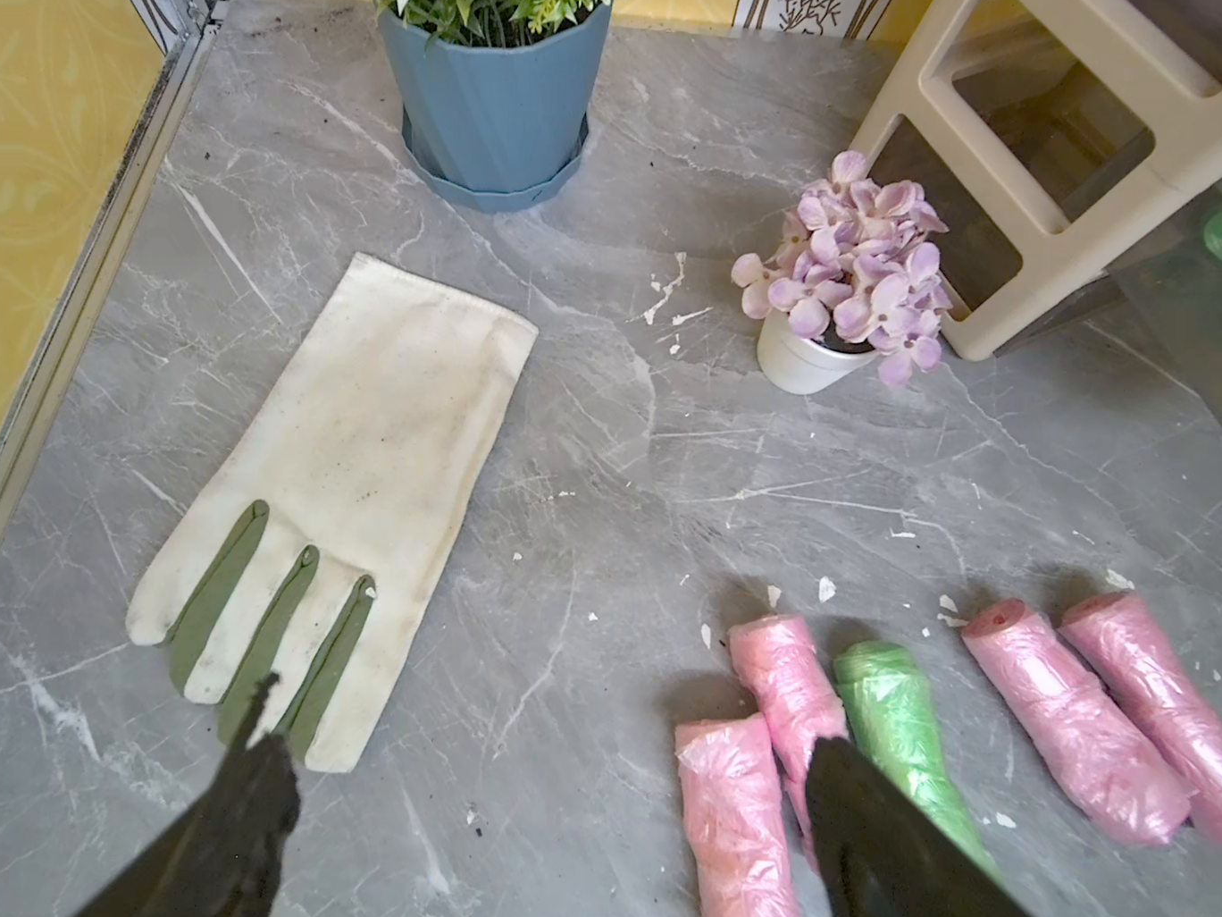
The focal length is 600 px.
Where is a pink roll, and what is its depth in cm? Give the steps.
Pixel: (1106, 765)
Edge pixels: (1041, 755), (1108, 698)
Size in pixels = √((1108 - 1041)² + (755 - 698)²) = 88 px
Real size ≈ 3.9 cm
Depth = focal length · real size / size in pixels = 600 · 3.9 / 88 = 26.6 cm
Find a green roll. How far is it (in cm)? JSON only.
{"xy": [880, 683], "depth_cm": 28.0}
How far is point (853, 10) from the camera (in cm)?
50.7
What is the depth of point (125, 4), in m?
0.462
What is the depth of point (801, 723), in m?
0.270
